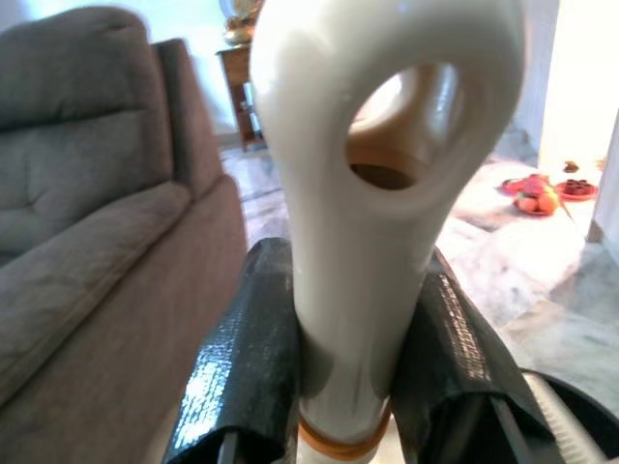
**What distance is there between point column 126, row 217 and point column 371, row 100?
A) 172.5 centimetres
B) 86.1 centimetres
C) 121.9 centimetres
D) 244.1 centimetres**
B)

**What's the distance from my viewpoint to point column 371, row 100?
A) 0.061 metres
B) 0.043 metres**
A)

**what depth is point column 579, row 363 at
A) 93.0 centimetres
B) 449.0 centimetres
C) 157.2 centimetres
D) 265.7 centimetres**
A)

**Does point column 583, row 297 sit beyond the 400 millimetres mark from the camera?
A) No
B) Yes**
B)

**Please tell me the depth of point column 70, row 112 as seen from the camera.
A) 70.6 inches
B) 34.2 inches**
B)

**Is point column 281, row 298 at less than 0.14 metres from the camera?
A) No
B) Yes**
B)

